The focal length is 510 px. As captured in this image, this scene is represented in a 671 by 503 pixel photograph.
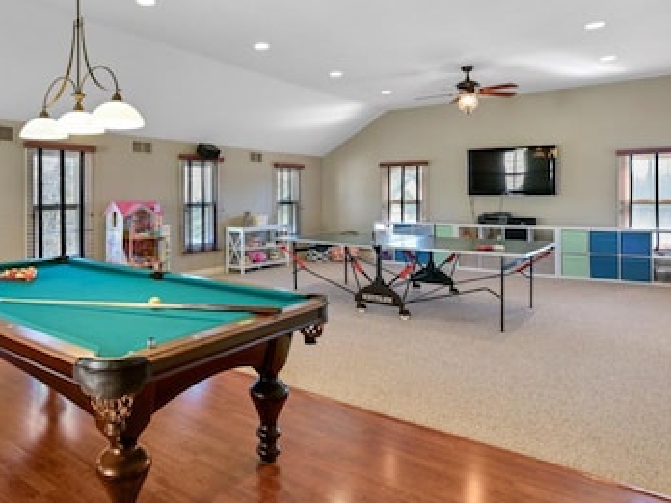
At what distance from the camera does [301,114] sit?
890 cm

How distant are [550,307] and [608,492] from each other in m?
4.19

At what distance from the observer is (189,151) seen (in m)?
7.89

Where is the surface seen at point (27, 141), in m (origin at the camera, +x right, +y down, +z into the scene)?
(-3.71, -1.31, 5.44)

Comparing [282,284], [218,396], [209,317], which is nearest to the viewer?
[209,317]

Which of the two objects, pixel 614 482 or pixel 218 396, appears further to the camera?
pixel 218 396

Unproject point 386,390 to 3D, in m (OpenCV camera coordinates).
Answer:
(0.30, 0.94, 3.86)

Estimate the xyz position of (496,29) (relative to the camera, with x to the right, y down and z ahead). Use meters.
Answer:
(1.54, -2.24, 5.32)

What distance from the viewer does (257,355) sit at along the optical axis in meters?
2.51

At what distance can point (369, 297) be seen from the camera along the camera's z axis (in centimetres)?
674

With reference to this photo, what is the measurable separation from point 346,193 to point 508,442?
8279 millimetres

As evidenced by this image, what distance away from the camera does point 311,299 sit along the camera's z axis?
2637 mm

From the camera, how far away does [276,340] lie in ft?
8.44

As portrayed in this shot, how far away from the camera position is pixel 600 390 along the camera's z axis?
415cm

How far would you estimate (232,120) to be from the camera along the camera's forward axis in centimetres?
791

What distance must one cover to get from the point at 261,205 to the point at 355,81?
308cm

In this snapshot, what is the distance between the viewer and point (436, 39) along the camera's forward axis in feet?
18.3

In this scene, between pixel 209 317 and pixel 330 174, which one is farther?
pixel 330 174

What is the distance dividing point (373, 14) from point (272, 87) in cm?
312

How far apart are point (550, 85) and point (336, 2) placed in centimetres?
544

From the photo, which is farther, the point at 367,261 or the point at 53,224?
the point at 367,261

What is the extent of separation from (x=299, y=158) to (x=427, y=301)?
493cm

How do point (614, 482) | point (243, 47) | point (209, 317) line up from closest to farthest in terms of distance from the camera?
point (209, 317) → point (614, 482) → point (243, 47)
